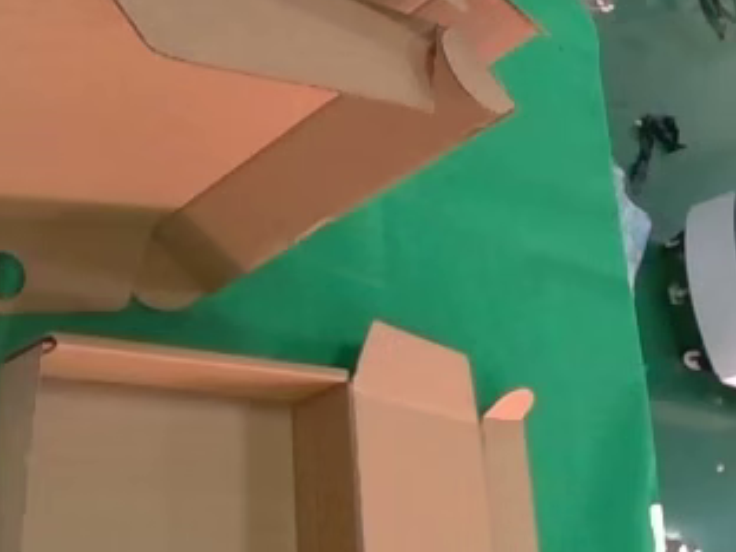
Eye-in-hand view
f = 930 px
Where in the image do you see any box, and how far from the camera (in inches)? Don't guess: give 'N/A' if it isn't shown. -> (149, 531), 19.9 inches
